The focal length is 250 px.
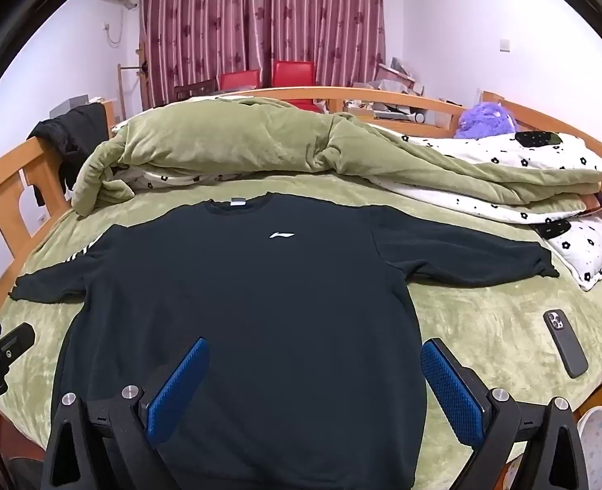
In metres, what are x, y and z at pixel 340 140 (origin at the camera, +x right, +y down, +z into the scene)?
(0.111, -0.311, 0.700)

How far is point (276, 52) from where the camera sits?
181.7cm

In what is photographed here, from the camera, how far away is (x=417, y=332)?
29.2 cm

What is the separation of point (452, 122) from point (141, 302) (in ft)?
4.768

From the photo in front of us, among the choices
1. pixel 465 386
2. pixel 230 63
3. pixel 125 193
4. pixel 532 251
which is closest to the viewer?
pixel 465 386

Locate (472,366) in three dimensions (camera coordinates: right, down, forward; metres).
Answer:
(0.223, 0.154, 0.248)

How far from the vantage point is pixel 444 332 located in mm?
298

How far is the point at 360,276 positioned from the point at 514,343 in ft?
0.914

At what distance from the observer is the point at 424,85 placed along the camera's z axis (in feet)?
5.453

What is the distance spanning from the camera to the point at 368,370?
0.257 metres

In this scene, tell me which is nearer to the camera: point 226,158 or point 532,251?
point 532,251

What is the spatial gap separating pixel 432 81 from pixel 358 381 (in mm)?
2193

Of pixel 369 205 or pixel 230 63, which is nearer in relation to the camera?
pixel 369 205

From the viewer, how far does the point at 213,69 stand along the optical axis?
6.027 ft

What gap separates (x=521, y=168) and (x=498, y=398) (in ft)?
2.569

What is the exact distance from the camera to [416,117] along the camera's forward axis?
1810 mm

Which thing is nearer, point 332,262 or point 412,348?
point 412,348

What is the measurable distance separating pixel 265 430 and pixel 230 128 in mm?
717

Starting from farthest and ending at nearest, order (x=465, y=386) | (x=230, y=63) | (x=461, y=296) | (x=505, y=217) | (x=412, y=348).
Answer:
(x=230, y=63), (x=505, y=217), (x=461, y=296), (x=412, y=348), (x=465, y=386)

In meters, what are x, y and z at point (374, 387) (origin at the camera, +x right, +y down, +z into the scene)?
(0.080, 0.155, 0.239)

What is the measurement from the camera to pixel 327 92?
3.149 ft

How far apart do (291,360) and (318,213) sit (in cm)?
34.2

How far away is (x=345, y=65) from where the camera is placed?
6.433 ft
